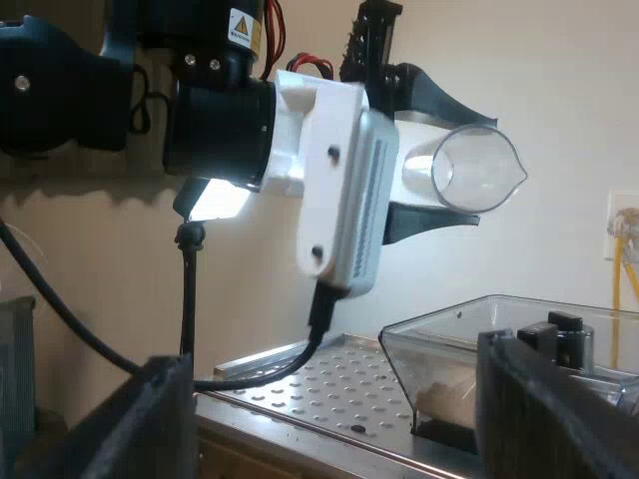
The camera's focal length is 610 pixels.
From where the picture was taken, the espresso machine located at (329, 384) is about 0.407 meters away.
Measured from the camera, the yellow warning label located at (241, 24) is 0.307 meters away.
The photo places pixel (183, 341) at a depth of 1.179 meters.
The depth of pixel (302, 174) is 0.319 meters.
The actual distance between the espresso machine located at (329, 384) and pixel (267, 434) is close to 0.093 meters.
The distance separating pixel (615, 182) and the yellow warning label located at (241, 24) is roughly 0.994 meters.
The photo places pixel (615, 182) at a depth of 1.123 meters.
